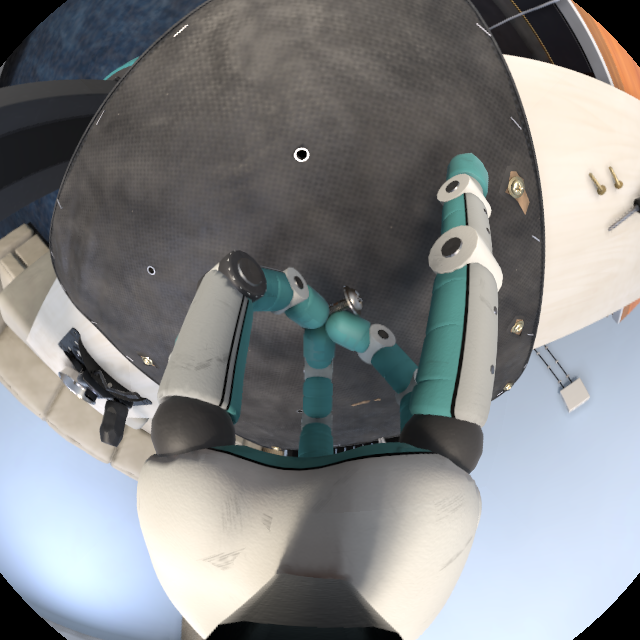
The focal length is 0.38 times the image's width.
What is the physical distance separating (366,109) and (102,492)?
2440mm

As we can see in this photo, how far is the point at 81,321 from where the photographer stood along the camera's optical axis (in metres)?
0.31

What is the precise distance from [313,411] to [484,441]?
93.2 cm

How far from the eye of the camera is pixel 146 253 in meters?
0.17

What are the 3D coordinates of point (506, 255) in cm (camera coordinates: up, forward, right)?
(5.3, 15.6, 15.2)

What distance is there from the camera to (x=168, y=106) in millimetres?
93

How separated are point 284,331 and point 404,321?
106 mm

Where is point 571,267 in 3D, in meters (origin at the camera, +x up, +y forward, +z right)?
(0.075, 0.213, 0.359)

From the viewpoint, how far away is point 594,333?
0.53 meters

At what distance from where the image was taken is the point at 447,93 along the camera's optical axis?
0.09 meters

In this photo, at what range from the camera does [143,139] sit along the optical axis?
0.11 metres

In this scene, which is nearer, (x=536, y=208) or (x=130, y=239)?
(x=536, y=208)

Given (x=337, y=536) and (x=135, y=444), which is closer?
(x=337, y=536)

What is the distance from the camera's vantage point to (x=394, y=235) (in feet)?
0.51

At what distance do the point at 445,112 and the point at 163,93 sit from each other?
0.586 ft

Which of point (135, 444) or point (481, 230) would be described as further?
point (135, 444)

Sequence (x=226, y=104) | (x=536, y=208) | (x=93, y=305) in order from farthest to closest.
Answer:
(x=93, y=305), (x=536, y=208), (x=226, y=104)

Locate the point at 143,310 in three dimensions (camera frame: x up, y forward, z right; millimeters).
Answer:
(10, 206, -180)

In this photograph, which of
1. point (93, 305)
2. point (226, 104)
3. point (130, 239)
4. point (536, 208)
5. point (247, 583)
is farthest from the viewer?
point (93, 305)

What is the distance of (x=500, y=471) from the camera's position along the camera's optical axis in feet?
1.91

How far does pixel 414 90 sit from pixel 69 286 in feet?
1.25

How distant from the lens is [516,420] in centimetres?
65.0

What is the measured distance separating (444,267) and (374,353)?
73 millimetres
